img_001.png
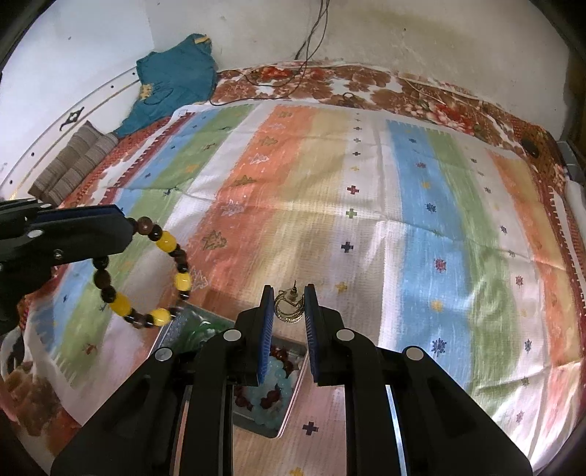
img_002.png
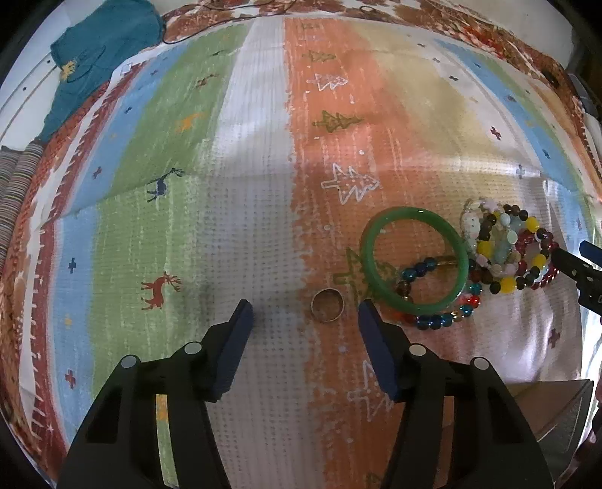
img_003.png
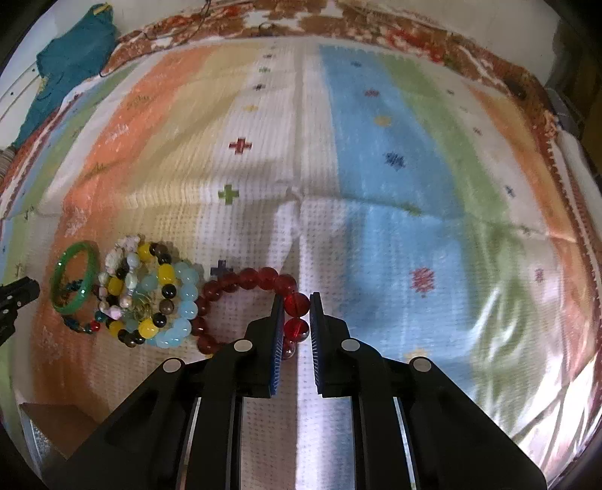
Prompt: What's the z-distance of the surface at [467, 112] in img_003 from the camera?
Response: 10.6 inches.

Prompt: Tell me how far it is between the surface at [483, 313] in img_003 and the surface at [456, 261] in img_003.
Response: Roughly 2.0 inches.

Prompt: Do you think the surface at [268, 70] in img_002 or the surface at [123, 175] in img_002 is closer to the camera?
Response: The surface at [123, 175] in img_002 is nearer.

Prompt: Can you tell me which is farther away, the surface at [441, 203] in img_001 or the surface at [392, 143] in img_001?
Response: Probably the surface at [392, 143] in img_001.

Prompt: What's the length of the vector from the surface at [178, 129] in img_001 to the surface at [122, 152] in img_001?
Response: Estimated: 8.7 inches.

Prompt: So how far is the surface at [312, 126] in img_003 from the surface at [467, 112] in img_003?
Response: Around 12.1 inches, point to point.

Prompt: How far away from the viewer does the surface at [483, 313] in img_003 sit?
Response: Roughly 5.5 inches.

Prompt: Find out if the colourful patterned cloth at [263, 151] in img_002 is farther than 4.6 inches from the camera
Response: yep

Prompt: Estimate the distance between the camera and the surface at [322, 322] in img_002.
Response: Around 4.9 inches.

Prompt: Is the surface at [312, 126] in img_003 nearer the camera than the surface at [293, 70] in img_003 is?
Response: yep

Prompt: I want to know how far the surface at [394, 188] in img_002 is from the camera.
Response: The camera is 6.1 inches from the surface at [394, 188] in img_002.

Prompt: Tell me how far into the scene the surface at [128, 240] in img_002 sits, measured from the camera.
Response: Looks like 5.6 inches.

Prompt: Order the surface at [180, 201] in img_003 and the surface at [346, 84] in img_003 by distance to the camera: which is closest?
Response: I'd say the surface at [180, 201] in img_003.

